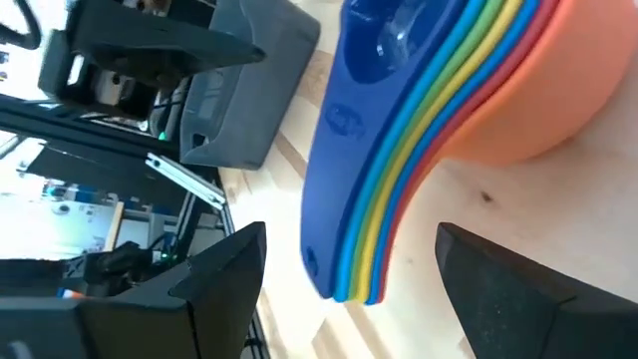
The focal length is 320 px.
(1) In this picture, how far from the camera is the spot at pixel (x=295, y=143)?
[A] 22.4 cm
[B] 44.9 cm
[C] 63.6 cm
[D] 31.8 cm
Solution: D
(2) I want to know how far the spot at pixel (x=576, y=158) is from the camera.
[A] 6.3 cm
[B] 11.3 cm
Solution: B
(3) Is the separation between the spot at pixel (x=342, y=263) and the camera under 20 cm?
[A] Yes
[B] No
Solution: A
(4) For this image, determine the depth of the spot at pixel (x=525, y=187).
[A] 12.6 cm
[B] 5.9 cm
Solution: A
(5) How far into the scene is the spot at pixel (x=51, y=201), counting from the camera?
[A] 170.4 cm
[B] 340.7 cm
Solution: B
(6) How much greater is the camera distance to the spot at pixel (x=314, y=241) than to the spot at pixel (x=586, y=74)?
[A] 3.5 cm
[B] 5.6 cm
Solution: A
